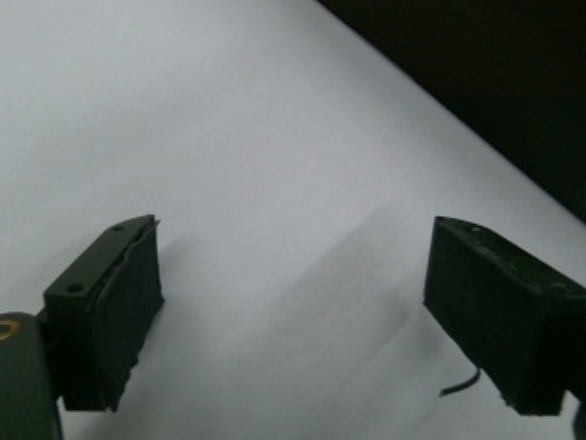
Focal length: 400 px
Out of the point at (339, 261) and the point at (154, 277), closest to the camera is the point at (154, 277).
The distance between the lens and the point at (489, 338) is 0.076 metres.
Relative to the point at (577, 343), the point at (182, 153) is further back by 0.053 metres.
The point at (37, 156) lies at roughly 0.112 metres from the camera.
The segment joining the point at (154, 277) and the point at (372, 239) has a length of 0.063 metres.
The point at (372, 239) has a depth from the camera of 0.119 metres.
The direct distance between the point at (37, 156) and the point at (182, 153) works out to 0.043 metres.
